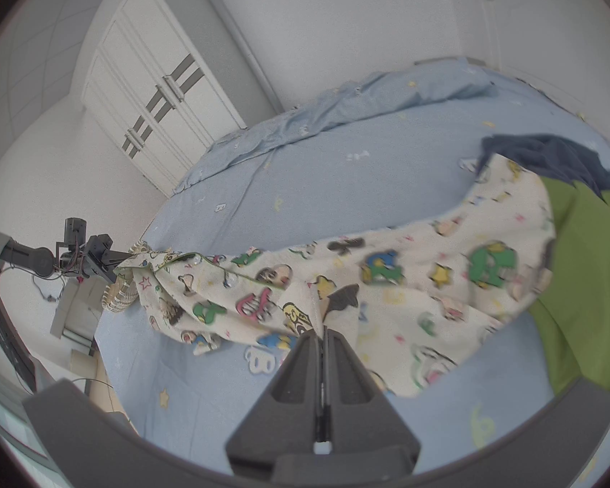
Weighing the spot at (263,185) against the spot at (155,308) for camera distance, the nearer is the spot at (155,308).
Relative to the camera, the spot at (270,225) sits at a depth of 0.356 m.
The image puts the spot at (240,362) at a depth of 0.212 m.
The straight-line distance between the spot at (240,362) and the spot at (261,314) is 0.093 m.
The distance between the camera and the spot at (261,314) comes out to 0.185 m.
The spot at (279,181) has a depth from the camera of 0.451 m.
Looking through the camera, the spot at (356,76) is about 1.060 m away.
